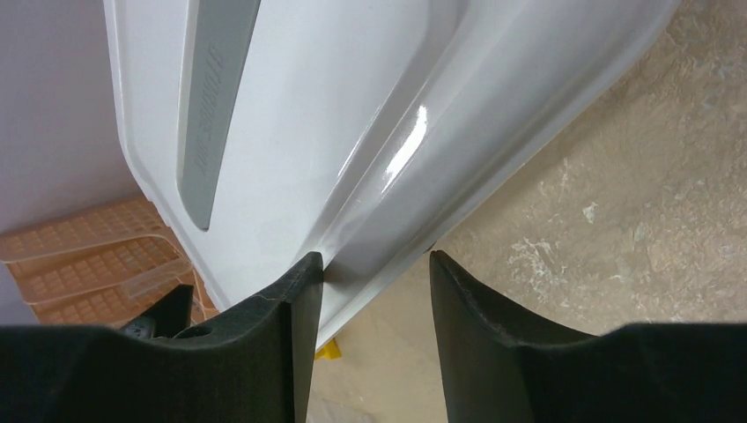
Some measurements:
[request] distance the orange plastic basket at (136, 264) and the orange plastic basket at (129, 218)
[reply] 3.3 in
